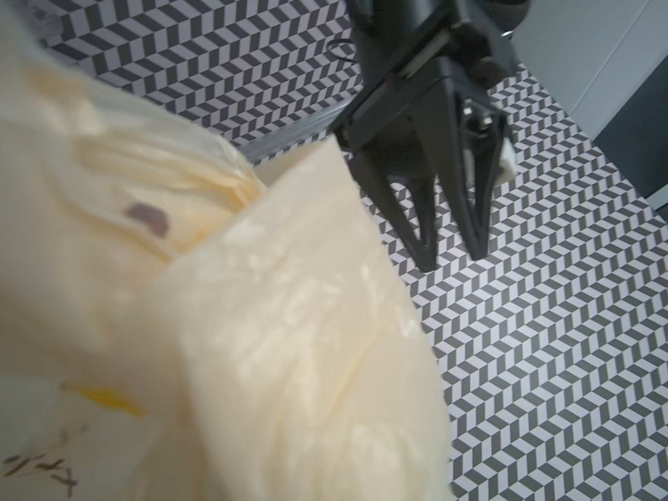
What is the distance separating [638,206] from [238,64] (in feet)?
2.956

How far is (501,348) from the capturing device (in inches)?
19.50

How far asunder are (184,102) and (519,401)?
79.9 centimetres

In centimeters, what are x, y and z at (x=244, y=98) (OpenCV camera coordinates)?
(-18.1, -29.4, 61.0)

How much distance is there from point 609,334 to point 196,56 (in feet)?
2.938

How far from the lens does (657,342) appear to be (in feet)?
1.541

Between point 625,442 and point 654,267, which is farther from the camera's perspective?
point 654,267

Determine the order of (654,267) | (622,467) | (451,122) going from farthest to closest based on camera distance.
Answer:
1. (654,267)
2. (622,467)
3. (451,122)

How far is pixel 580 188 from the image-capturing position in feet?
1.977

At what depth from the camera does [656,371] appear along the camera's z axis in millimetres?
454

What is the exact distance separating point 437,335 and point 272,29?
614 mm

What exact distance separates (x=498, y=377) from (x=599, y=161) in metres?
0.568

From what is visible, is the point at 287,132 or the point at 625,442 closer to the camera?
the point at 625,442

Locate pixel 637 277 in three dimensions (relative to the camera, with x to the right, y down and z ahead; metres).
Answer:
(0.624, 0.050, 0.517)

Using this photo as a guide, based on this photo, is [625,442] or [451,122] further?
[625,442]

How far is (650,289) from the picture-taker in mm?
505

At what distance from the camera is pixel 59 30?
431 millimetres

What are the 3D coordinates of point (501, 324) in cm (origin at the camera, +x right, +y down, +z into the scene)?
(32.6, 13.3, 51.2)

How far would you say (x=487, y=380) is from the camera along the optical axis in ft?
1.572

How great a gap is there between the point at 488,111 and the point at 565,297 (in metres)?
0.551

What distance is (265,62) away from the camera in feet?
1.870

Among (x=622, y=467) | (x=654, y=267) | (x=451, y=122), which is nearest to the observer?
(x=451, y=122)

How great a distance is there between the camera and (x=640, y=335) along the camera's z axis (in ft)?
1.572
